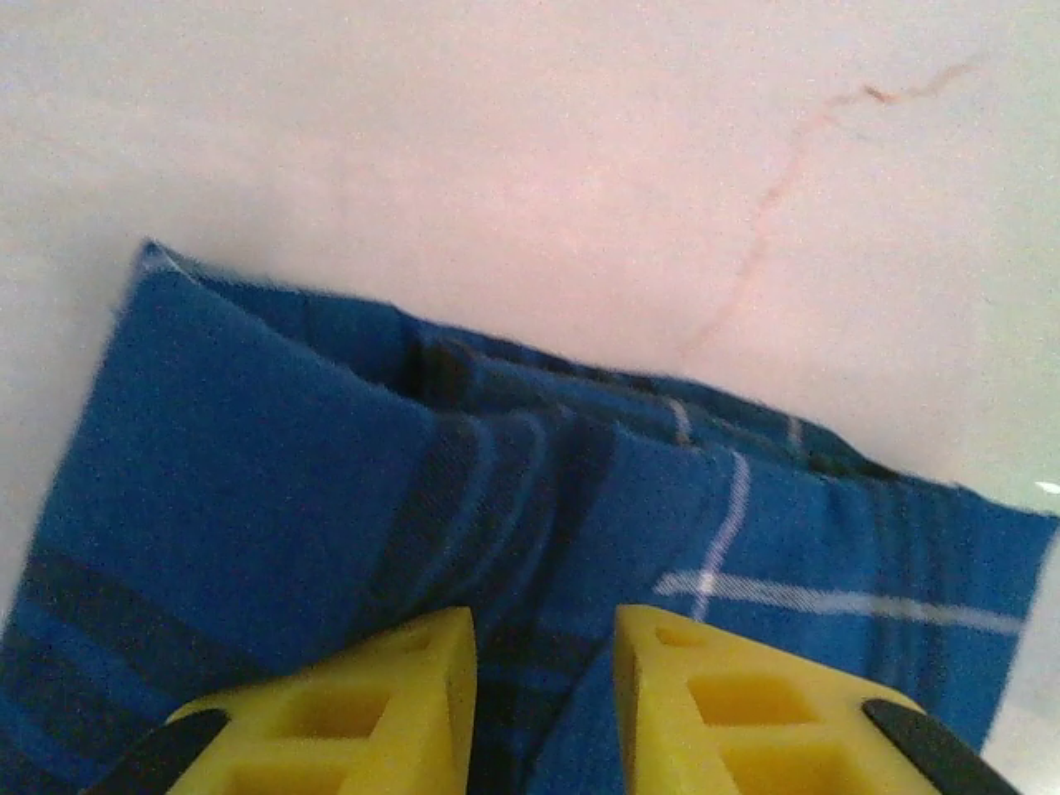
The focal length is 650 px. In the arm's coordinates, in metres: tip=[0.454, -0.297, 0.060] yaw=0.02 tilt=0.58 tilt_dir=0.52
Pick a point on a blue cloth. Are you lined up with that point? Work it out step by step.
Blue cloth: at (196, 562)
Going straight down, the gripper lands at: (512, 611)
Offset right in the image: about -0.043 m
Offset up in the image: about 0.022 m
Image right, in the arm's axes = (cos(yaw), sin(yaw)) = (cos(0.02), sin(0.02)) = (1.000, 0.020)
Image up, in the arm's axes = (-sin(yaw), cos(yaw)) = (-0.020, 1.000)
Move = offset right * image right + offset up * image up = -0.043 * (1.000, 0.020) + 0.022 * (-0.020, 1.000) = (-0.043, 0.021) m
New position = tip + move = (0.454, -0.297) + (-0.043, 0.021) = (0.411, -0.276) m
Distance to move = sqrt((-0.043)^2 + 0.021^2) = 0.048 m
Lined up (within 0.02 m)? 0.048 >= 0.02, so no
